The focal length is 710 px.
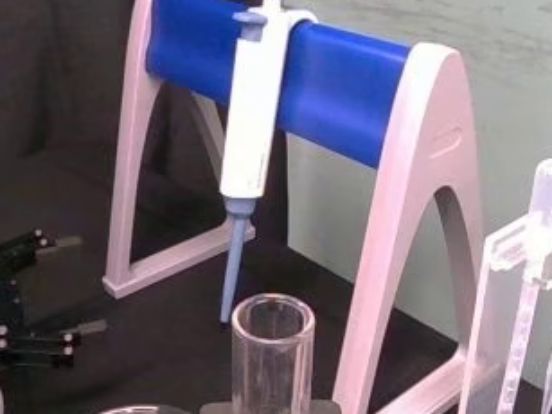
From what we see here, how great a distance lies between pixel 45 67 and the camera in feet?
2.909

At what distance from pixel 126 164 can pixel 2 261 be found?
155mm

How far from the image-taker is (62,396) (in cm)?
54.0

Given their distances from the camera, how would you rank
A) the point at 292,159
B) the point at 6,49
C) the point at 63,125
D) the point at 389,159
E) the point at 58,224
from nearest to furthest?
the point at 389,159, the point at 58,224, the point at 6,49, the point at 63,125, the point at 292,159

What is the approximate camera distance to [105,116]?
954 mm

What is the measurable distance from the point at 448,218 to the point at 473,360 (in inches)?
3.49

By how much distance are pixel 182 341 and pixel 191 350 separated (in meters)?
0.014

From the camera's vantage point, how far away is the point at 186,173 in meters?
1.073

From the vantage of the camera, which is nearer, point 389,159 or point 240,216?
point 389,159

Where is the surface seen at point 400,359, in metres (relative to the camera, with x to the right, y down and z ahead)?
(0.099, 0.122, 0.580)

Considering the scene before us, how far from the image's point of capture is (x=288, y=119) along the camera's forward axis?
1.510 ft

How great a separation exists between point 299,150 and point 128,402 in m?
0.634

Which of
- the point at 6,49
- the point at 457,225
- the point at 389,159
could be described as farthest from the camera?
the point at 6,49

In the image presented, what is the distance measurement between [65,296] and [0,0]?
0.390m

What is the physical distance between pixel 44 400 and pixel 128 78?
0.270 metres

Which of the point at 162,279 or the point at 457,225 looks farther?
the point at 162,279

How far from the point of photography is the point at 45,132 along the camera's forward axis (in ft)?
3.063

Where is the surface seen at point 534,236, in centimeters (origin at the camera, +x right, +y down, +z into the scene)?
(13.1, 1.5, 37.3)

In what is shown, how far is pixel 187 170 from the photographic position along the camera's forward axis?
107.2 centimetres

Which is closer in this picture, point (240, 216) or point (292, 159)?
point (240, 216)

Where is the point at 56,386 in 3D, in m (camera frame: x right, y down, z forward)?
(-0.174, 0.142, 0.550)

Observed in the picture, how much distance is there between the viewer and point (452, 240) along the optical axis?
1.546 feet

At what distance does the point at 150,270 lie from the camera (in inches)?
26.48
